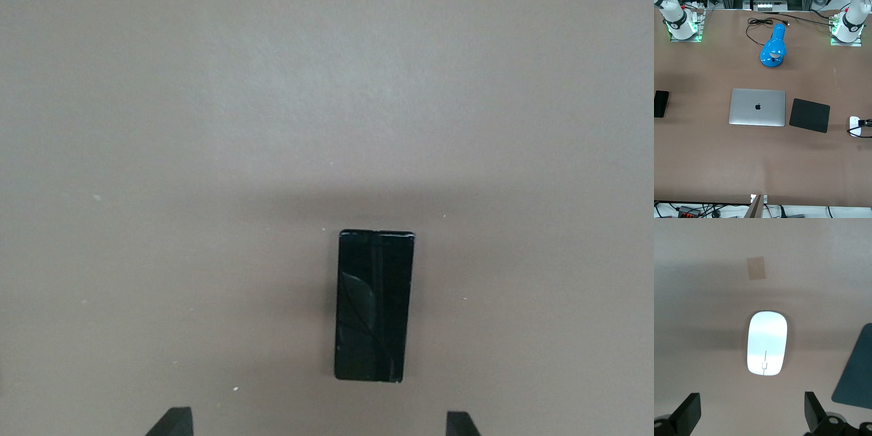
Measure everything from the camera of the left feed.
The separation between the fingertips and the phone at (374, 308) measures 10 inches.
